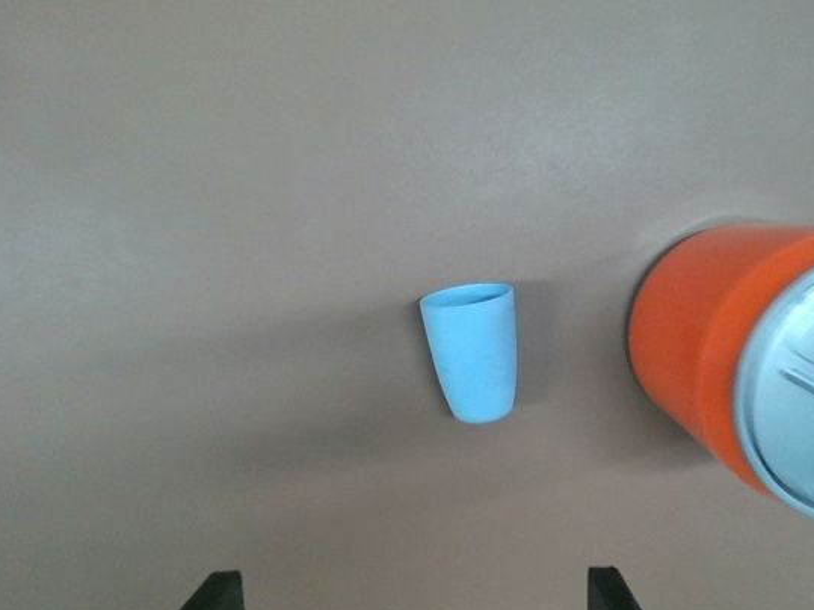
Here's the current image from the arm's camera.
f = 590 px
Measured in the wrist cam image, the large orange can's vertical distance from the end effector's aim line is 5.5 centimetres up.
The sideways correction needed to align the end effector with the large orange can is 19.0 centimetres right.
Measured along the approach axis, the fingertips are short of the large orange can by 15.9 centimetres.
Lining the jaws up with the cup @ (470, 317) requires a translation of 2.5 centimetres right and 6.2 centimetres up.
Only counting the approach direction, the cup @ (470, 317) is forward of the fingertip plane by 28.9 centimetres.
